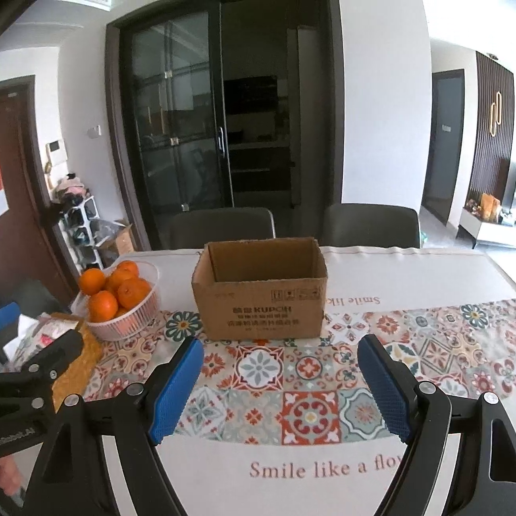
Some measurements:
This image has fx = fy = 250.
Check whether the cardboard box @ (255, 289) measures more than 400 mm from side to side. no
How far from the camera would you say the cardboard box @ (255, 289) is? 398 mm
